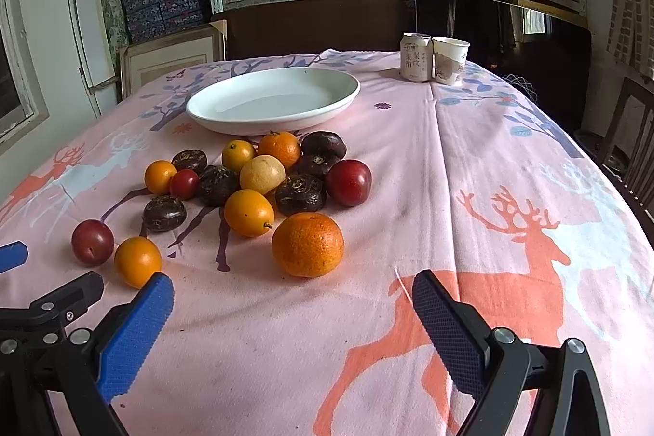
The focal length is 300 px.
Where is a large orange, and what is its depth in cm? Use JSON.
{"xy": [307, 243], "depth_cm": 17.5}
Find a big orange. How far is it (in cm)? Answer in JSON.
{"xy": [283, 145], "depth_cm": 28.3}
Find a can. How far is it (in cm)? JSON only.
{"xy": [414, 45], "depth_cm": 46.7}
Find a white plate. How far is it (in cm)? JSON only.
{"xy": [280, 100], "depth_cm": 45.7}
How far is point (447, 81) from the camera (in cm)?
47.6
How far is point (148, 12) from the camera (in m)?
1.29
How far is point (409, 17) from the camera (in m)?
1.05
